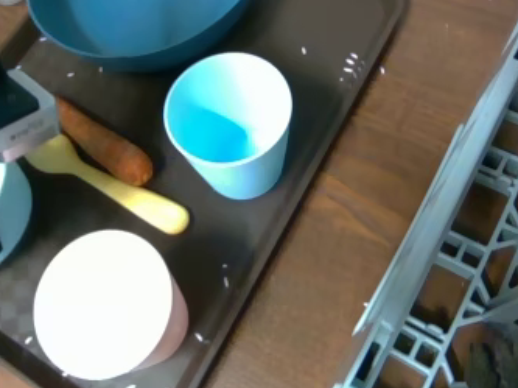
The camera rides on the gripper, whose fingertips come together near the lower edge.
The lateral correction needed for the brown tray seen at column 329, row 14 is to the right.
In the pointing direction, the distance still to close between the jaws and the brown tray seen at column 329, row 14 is 36.3 centimetres.
